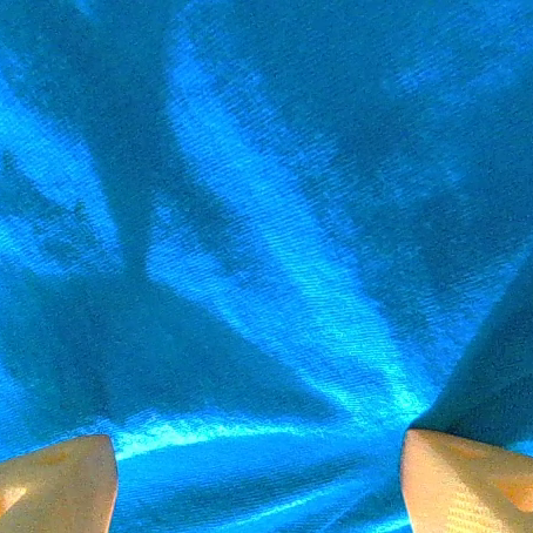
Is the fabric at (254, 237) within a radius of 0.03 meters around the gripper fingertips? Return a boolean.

false

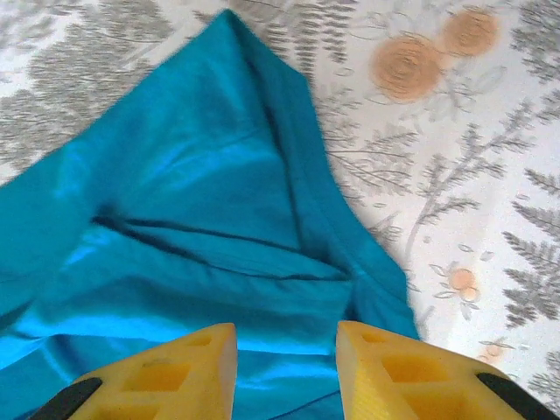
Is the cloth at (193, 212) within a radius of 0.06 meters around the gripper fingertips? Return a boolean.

false

